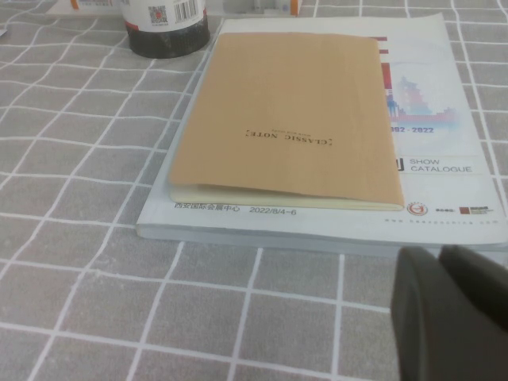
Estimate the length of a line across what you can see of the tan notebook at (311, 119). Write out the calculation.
Real span ≈ 14.1 cm
Opposite edges: (189, 115), (389, 123)
Apparent span = sqrt((389 - 189)^2 + (123 - 115)^2) = 200 px
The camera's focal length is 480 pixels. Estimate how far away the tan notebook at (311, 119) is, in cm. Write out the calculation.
Depth = focal length * real span / apparent span = 480 * 14.1 / 200 = 33.8 cm
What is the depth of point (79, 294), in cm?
27.0
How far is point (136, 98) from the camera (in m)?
0.42
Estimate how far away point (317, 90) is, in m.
0.37
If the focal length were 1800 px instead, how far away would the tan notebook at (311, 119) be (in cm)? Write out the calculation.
Depth = focal length * real span / apparent span = 1800 * 14.1 / 200 = 126.9 cm
